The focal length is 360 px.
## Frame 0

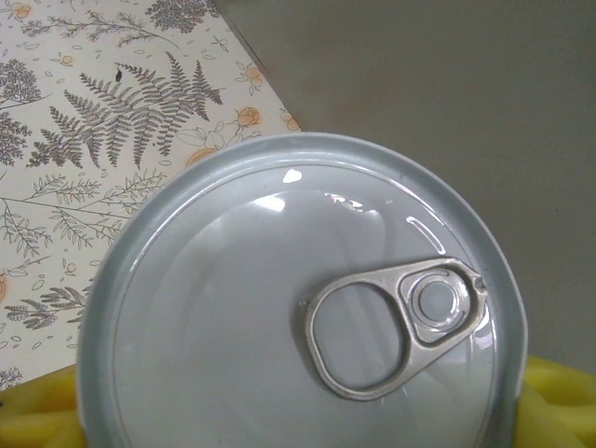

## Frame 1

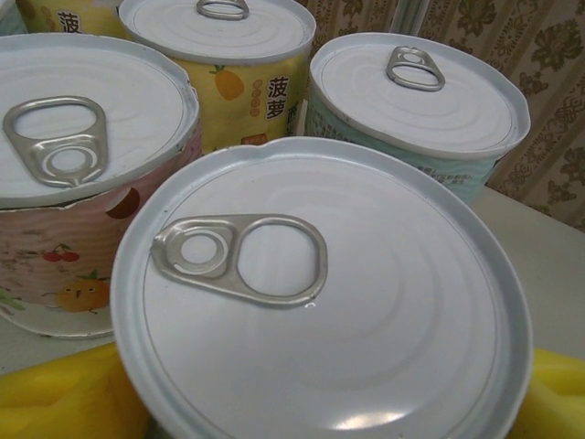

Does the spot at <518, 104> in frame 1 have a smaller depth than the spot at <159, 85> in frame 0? yes
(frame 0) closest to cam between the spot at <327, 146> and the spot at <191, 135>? the spot at <327, 146>
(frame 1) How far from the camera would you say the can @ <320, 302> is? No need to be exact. 6 cm
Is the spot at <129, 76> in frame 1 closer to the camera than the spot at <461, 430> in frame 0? no
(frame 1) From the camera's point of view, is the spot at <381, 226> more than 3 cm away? yes
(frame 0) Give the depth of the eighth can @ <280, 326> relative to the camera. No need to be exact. 7 cm
